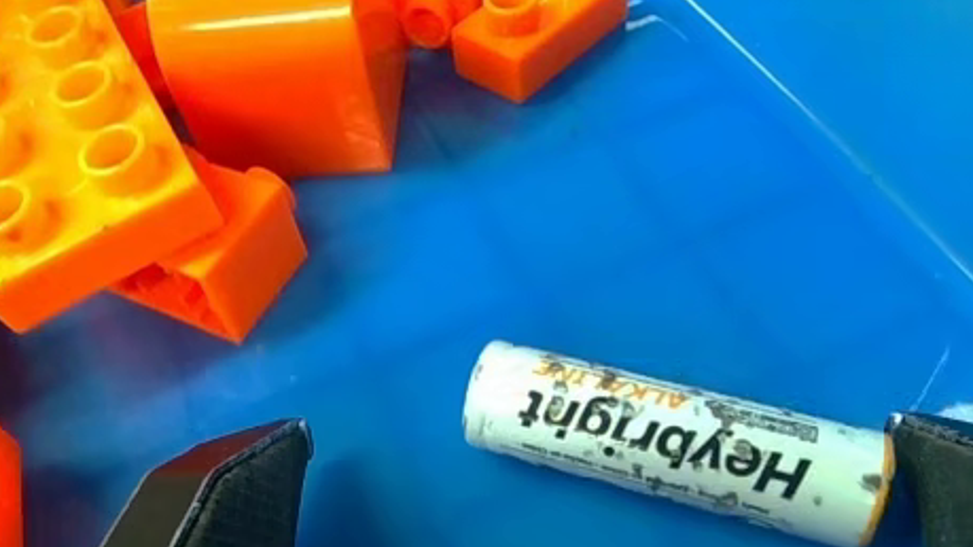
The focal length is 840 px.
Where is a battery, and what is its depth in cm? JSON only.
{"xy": [800, 475], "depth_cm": 9.3}
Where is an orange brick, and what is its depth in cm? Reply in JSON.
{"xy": [68, 181], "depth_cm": 11.0}
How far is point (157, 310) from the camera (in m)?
0.125
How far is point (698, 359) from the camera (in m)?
0.112
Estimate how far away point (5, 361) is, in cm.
12.3
